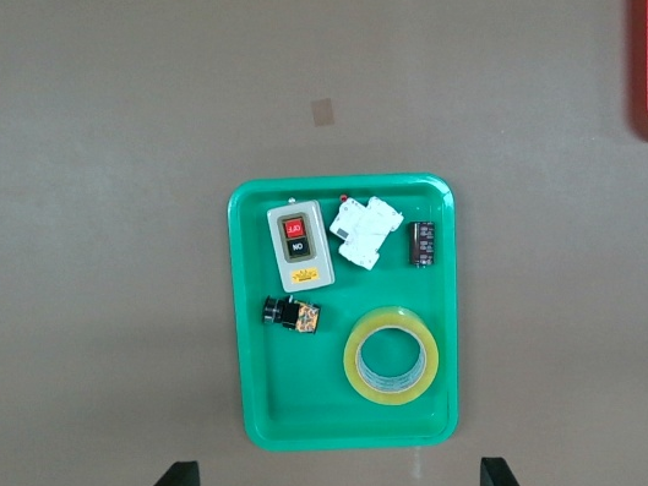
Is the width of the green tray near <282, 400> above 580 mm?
no
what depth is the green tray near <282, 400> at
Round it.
24 in
